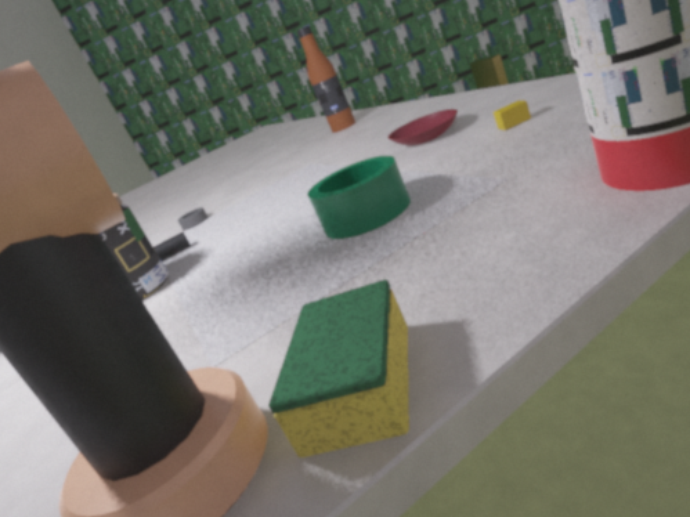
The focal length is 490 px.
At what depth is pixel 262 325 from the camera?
16.01 inches

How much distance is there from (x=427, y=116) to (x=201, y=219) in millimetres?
411

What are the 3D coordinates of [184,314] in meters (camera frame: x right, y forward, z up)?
(-0.161, 0.498, -0.056)

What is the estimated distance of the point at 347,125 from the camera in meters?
1.096

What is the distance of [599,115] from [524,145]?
0.187 meters

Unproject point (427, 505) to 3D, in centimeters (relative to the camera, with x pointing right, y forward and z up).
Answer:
(20.0, 122.9, -59.4)

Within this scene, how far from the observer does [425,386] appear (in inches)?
10.53

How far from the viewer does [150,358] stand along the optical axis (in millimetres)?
240

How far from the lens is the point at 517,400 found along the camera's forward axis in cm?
26.5

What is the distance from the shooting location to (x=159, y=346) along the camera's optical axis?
0.814 feet

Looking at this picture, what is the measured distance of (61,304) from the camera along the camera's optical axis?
0.211 m

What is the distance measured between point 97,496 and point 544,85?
2.448ft

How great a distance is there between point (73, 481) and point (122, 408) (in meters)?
0.064

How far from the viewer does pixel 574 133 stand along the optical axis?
50.4 cm
